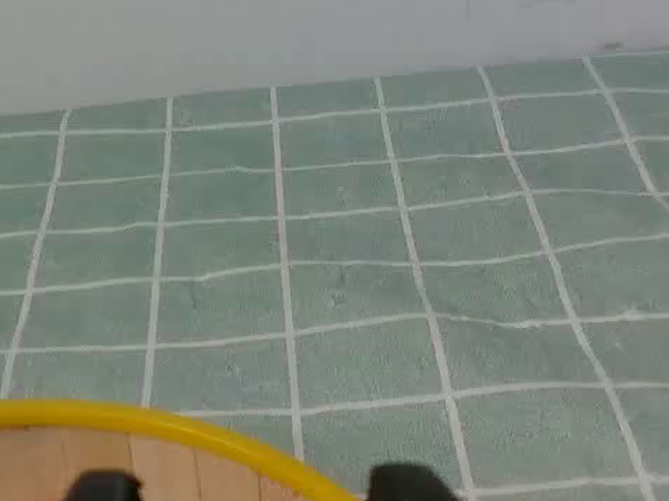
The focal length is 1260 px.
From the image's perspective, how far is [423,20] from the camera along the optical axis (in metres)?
0.596

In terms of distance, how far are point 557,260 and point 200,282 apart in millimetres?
130

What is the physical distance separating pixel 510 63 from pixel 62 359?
28.1 centimetres

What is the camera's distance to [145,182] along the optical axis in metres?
0.539

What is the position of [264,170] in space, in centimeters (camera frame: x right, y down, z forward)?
(-3.0, -3.4, 53.8)

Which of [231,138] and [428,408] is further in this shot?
[231,138]

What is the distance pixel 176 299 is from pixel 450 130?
0.531ft

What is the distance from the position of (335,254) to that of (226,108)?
0.472ft

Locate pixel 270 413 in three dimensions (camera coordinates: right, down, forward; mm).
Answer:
(-20, 52, 402)

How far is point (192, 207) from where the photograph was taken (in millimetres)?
517

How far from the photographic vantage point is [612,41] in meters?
0.612

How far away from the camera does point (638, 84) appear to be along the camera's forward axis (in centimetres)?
58.7

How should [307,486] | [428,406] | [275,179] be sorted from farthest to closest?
[275,179] > [428,406] > [307,486]

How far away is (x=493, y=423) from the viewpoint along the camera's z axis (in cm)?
39.1

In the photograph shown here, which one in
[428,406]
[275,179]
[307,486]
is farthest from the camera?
[275,179]

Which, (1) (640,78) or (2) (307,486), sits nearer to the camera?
(2) (307,486)

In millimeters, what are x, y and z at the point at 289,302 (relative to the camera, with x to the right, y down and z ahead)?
(-16, 19, 454)

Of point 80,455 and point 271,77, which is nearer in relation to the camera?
point 80,455

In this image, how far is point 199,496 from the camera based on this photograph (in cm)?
31.4

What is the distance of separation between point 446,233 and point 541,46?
163mm

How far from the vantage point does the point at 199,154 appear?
0.555m

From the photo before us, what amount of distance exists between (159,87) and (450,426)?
279mm

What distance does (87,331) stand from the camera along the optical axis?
44.7 centimetres
